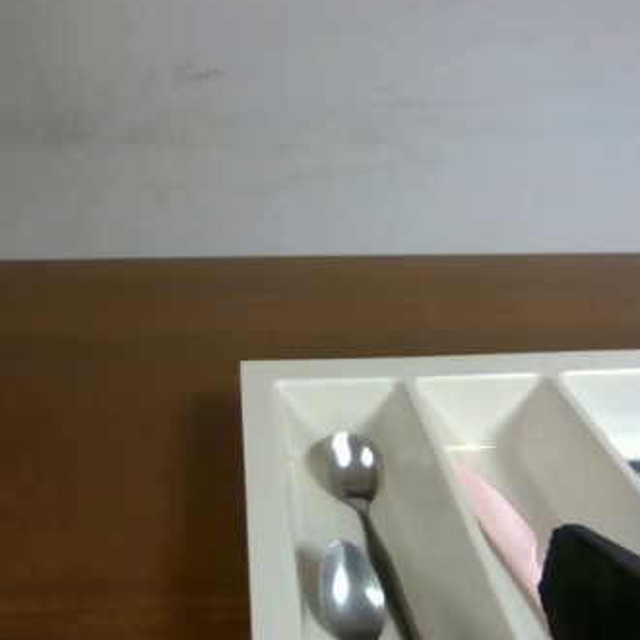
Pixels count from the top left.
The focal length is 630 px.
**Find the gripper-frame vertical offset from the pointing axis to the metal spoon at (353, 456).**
down by 0.133 metres

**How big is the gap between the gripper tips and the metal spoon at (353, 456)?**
0.251 metres

